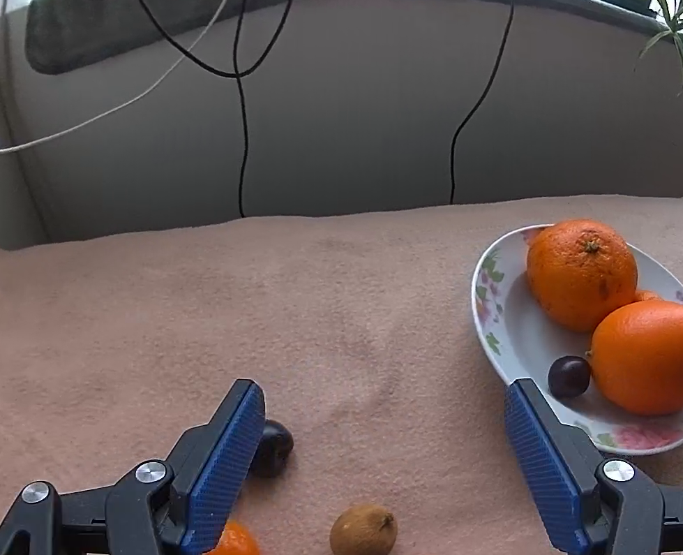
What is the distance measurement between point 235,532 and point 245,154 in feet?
1.166

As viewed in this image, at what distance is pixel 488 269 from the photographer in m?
0.251

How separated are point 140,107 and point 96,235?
17.3 centimetres

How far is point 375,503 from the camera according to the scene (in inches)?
6.41

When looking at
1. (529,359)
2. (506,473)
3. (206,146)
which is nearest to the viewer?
(506,473)

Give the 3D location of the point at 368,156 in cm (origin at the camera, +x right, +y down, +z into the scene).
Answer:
(2.8, -13.2, 45.2)

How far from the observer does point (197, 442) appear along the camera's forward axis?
0.086 m

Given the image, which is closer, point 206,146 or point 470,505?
point 470,505

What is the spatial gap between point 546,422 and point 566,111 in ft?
1.639

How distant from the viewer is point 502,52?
1.283 ft

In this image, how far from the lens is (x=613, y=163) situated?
52.8cm

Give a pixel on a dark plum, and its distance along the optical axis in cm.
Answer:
(570,376), 20.1 cm

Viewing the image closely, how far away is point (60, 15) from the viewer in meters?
0.283

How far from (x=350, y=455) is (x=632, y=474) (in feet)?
0.489

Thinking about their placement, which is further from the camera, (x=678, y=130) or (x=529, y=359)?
(x=678, y=130)

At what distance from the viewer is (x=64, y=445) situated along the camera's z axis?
0.185m

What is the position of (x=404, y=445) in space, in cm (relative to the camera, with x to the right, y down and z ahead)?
(3.0, 8.4, 20.0)

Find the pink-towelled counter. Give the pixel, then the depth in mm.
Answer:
[114,312], 254 mm

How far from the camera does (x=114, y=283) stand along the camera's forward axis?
0.272 m
